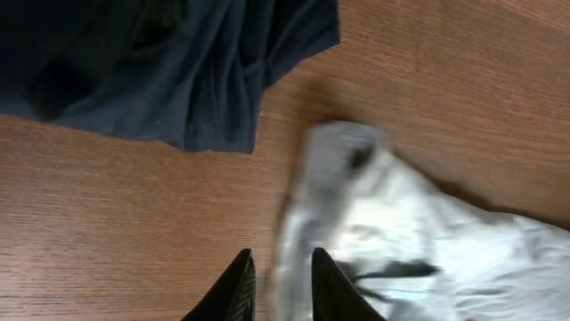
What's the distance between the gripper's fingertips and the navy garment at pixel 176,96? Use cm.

Roughly 8.6 cm

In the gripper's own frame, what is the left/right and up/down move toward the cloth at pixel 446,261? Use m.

0.144 m to the right, then 0.122 m down

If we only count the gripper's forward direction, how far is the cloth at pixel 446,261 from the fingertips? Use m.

Roughly 0.121 m

